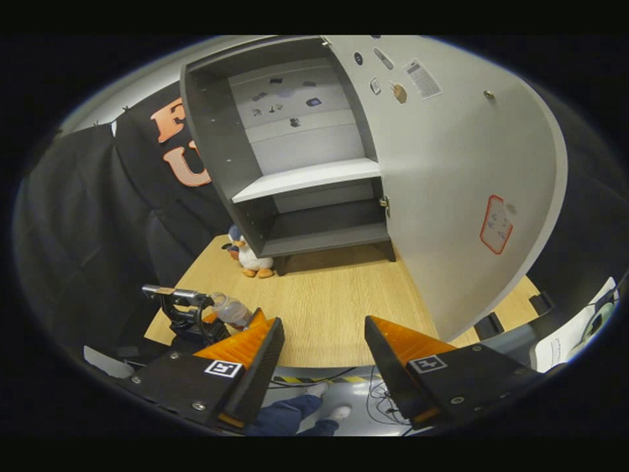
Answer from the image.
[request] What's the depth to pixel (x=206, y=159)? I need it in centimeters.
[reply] roughly 38.6 cm
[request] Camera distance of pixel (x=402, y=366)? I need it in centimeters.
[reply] roughly 6.6 cm
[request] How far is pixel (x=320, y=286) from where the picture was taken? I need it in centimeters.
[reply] roughly 53.6 cm
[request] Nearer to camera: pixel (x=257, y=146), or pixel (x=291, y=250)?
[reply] pixel (x=291, y=250)
